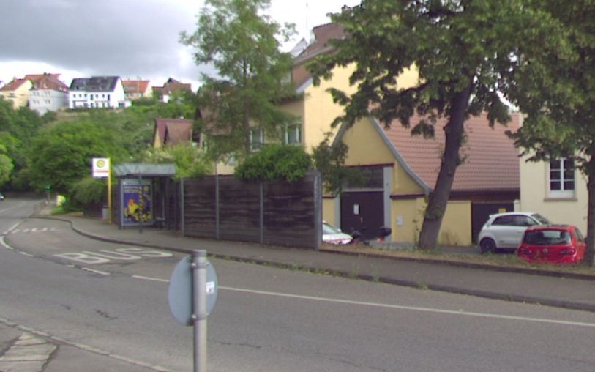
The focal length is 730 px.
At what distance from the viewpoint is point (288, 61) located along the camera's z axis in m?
24.1

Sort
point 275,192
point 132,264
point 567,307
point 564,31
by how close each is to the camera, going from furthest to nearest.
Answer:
point 275,192
point 132,264
point 564,31
point 567,307

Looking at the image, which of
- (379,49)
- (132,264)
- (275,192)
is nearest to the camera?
(379,49)

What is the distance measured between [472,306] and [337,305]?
2.01 m

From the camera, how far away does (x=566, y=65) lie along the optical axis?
11.5 m

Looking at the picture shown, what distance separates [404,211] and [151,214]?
1145 centimetres

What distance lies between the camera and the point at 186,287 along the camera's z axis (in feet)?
46.5

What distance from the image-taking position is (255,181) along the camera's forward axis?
22.1m

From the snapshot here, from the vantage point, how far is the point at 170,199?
33.3m

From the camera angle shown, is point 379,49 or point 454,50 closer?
point 454,50

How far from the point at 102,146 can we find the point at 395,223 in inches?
1355

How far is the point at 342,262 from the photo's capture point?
53.5 feet

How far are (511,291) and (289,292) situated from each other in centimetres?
381

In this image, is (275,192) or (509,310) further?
(275,192)

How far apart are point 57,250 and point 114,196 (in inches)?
618

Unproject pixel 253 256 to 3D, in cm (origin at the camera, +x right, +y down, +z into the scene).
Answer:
(-102, 171, 1866)

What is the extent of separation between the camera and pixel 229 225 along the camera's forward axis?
23609 millimetres

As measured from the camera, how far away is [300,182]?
19.8m

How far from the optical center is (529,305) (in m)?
10.1

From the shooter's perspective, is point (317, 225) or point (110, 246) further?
point (110, 246)

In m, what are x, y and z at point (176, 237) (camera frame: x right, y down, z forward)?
(-4.20, 1.82, 27.49)

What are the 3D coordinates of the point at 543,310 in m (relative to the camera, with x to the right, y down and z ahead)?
(3.36, 1.66, 9.59)

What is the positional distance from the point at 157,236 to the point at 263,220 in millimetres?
8598
